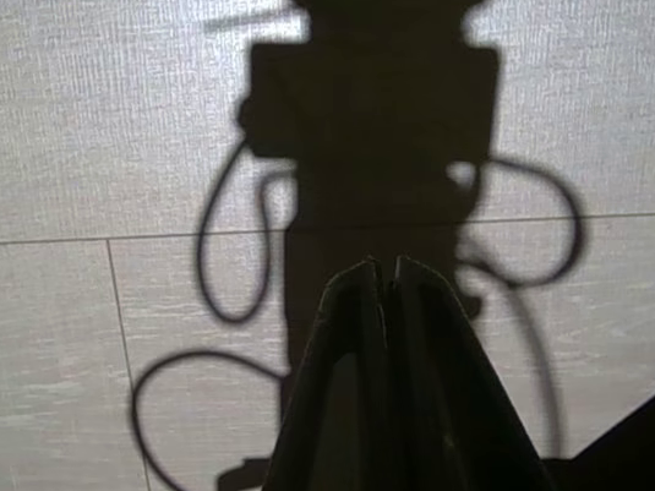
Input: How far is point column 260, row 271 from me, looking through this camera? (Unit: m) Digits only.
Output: 0.45
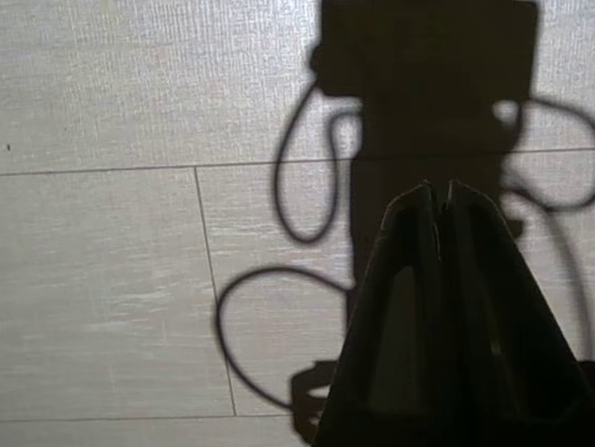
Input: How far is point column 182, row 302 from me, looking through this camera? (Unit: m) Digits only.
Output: 0.49
